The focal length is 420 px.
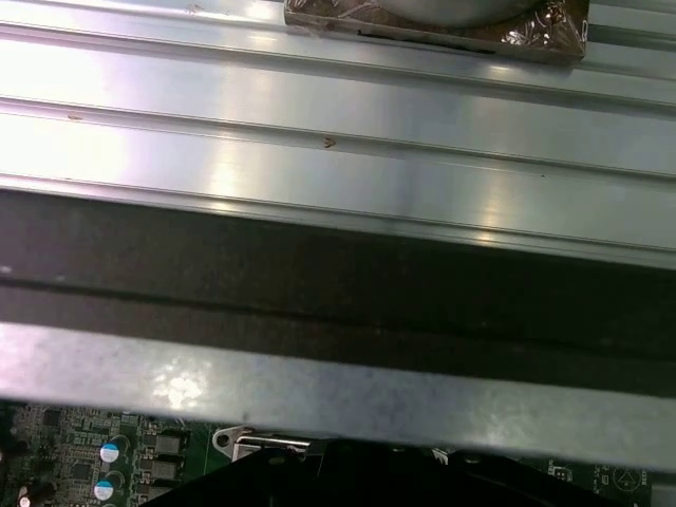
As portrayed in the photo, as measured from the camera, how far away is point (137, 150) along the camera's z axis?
0.715 ft

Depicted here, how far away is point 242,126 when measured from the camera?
220 mm

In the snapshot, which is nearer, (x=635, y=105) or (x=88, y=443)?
(x=88, y=443)

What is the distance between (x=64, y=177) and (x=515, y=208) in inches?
9.31

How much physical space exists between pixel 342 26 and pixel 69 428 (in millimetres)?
231

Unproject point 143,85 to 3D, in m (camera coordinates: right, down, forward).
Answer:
(-0.101, -0.091, 0.218)

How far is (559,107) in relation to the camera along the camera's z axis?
0.732ft

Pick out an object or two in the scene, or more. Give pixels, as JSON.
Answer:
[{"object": "case wall", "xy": [316, 402]}]

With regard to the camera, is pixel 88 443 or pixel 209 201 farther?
pixel 209 201

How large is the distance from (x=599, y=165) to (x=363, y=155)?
12.5cm

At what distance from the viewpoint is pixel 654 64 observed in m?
0.226

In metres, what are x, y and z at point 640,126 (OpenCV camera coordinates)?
(0.164, -0.071, 0.223)

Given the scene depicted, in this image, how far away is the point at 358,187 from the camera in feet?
0.725

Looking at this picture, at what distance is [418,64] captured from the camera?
8.75 inches

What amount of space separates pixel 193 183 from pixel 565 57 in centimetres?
20.4

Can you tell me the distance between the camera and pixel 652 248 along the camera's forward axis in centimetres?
22.1

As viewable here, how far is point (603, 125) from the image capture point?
222 millimetres
